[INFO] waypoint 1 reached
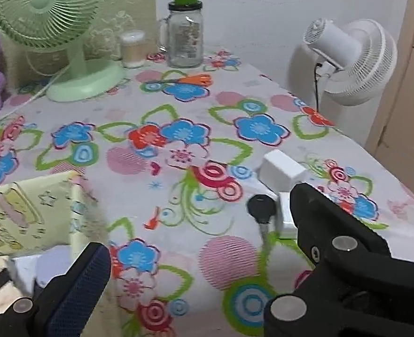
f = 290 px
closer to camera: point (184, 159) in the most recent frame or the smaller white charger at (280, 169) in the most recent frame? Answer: The smaller white charger at (280, 169) in the most recent frame, it seems.
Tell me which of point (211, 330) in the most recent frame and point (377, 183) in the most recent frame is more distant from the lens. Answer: I'd go with point (377, 183) in the most recent frame.
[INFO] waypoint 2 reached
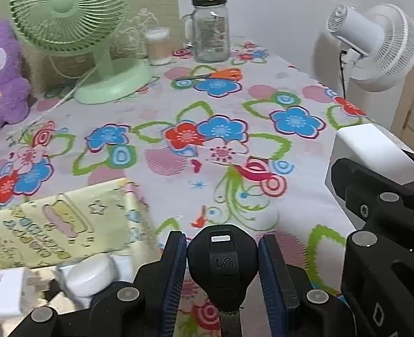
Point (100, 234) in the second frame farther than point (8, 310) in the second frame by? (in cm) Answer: The gap is 6.9cm.
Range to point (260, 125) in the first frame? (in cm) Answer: Estimated at 42.5cm.
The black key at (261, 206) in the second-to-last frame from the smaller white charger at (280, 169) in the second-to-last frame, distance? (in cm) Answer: The distance is about 4.5cm.
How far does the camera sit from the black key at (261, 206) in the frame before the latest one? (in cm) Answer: 30.5cm from the camera.
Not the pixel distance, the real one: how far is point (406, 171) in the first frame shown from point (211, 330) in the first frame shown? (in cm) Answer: Close to 134.5cm.
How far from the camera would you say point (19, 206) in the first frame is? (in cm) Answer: It's roughly 20.3cm from the lens.
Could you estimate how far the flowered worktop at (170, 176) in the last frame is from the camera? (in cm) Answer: Close to 35.0cm.
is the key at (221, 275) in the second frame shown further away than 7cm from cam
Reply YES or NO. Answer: YES
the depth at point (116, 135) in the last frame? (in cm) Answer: It's about 42.3cm away.
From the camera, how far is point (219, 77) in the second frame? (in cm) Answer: Approximately 53.3cm.
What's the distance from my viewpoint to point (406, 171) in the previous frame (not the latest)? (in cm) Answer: About 115.2cm.
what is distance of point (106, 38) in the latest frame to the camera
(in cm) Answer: That's 42.6cm.
